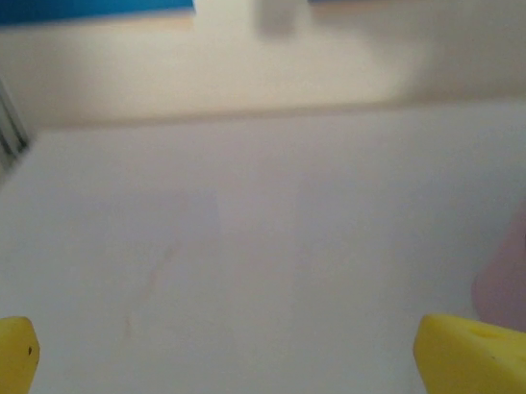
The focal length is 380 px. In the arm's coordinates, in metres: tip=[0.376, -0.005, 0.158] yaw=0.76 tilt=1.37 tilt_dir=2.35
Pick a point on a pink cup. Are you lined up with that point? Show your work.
Pink cup: pixel (499, 288)
Going straight down, the gripper lands: below the picture
Error right in the picture ≈ 0.157 m
Error up in the picture ≈ 0.091 m
Picture right, in the arm's axes = (cos(yaw), sin(yaw)) = (cos(0.76), sin(0.76)) = (0.725, 0.689)
Picture up, in the arm's axes = (-sin(yaw), cos(yaw)) = (-0.689, 0.725)
Move = error right × picture right + error up × picture up = 0.157 × (0.725, 0.689) + 0.091 × (-0.689, 0.725) = (0.051, 0.174) m
Goal = tip + move = (0.376, -0.005) + (0.051, 0.174) = (0.427, 0.169) m
Length of the move = √(0.051² + 0.174²) = 0.181 m
Lined up (within 0.02 m)? 0.181 ≥ 0.02, so no
